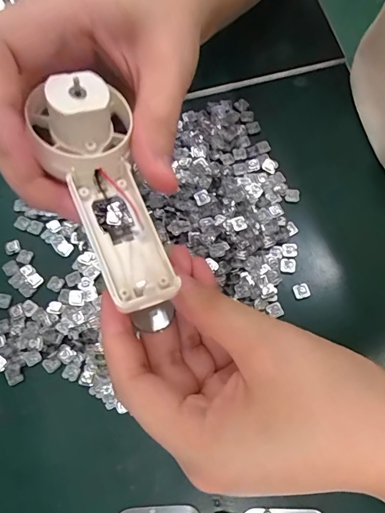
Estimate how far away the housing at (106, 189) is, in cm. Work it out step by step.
Edge pixels: (63, 73), (150, 333)
Physical span ≈ 10.1 cm
Span in pixels = √((150 − 63)² + (333 − 73)²) = 274 px
Focal length ≈ 400 px
Distance = focal length × physical span / span in pixels = 400 × 10.1 / 274 = 14.7 cm
